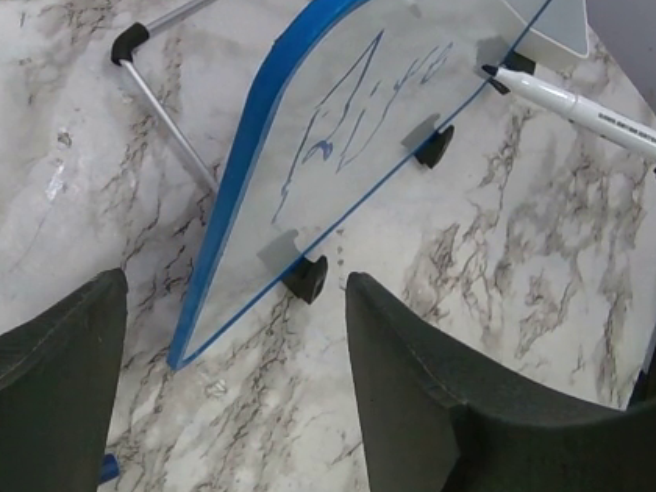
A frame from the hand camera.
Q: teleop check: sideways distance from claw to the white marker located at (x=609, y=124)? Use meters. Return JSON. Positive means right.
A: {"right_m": 0.131}
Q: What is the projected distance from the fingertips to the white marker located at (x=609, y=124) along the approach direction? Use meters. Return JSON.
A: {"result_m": 0.081}
